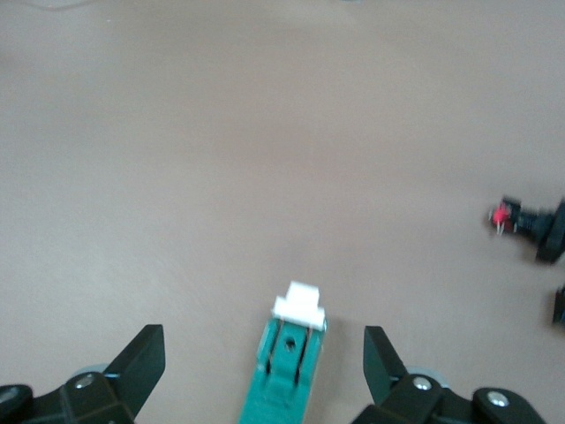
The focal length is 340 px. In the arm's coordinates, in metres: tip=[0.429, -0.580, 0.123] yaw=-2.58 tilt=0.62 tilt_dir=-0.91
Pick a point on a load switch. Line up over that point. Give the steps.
Load switch: pixel (290, 367)
Spot straight below the gripper: (281, 366)
Gap right in the image: about 0.006 m
Gap up in the image: about 0.000 m
Image right, in the arm's axes = (cos(yaw), sin(yaw)) = (cos(-2.58), sin(-2.58)) = (-0.846, -0.533)
Image up, in the arm's axes = (-sin(yaw), cos(yaw)) = (0.533, -0.846)
Move = gap right * image right + gap up * image up = 0.006 * (-0.846, -0.533) + 0.000 * (0.533, -0.846) = (-0.005, -0.003) m
New position = tip + move = (0.429, -0.580) + (-0.005, -0.003) = (0.424, -0.583) m
Distance to move = sqrt((-0.005)^2 + (-0.003)^2) = 0.006 m
Lined up before the move (within 0.02 m)? 0.006 < 0.02, so yes
